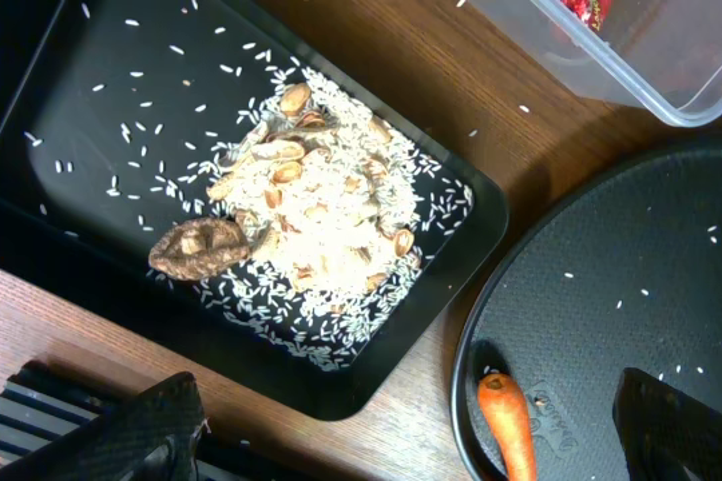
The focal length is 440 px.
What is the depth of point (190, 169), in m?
0.254
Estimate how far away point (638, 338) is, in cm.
34.2
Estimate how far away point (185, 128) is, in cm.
24.7
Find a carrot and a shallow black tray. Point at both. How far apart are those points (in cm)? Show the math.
Carrot: pixel (500, 394), depth: about 31.8 cm
Shallow black tray: pixel (91, 267), depth: about 25.7 cm
Offset across the image: about 27.4 cm
Depth offset = 31.8 - 25.7 = 6.1 cm
Straight-line distance = sqrt(offset across the image^2 + depth offset^2) = sqrt(27.4^2 + 6.1^2) = 28.1 cm
